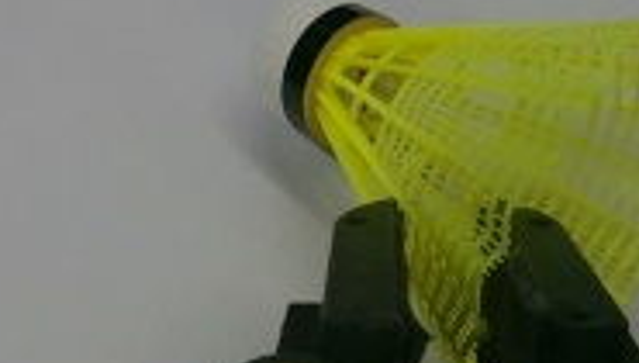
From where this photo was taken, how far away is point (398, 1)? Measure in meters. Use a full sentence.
In camera coordinates, point (398, 1) has a depth of 0.170 meters.
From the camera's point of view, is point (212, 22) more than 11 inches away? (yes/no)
No.
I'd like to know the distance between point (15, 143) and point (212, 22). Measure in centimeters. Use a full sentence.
The straight-line distance between point (15, 143) and point (212, 22) is 4.8 centimeters.
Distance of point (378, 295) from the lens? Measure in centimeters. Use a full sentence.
Looking through the camera, point (378, 295) is about 7.7 centimeters away.
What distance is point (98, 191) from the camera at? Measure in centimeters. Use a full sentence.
Point (98, 191) sits 15.0 centimeters from the camera.
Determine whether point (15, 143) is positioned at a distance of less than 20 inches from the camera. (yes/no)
Yes.
